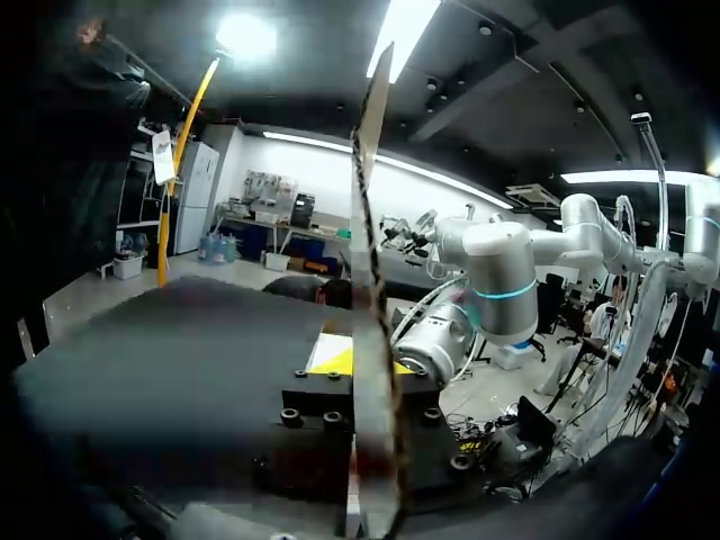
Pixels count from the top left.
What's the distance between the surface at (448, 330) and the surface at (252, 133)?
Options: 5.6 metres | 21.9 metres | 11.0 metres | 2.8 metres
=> 5.6 metres
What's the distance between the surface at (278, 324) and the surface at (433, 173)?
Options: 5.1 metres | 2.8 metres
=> 5.1 metres
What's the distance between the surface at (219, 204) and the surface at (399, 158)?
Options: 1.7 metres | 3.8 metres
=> 3.8 metres
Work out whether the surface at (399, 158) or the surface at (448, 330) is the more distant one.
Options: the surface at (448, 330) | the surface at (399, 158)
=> the surface at (399, 158)
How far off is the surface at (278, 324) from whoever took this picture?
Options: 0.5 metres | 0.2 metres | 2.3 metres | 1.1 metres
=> 0.5 metres
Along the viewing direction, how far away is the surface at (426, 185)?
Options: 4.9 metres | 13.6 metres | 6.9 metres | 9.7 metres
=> 4.9 metres
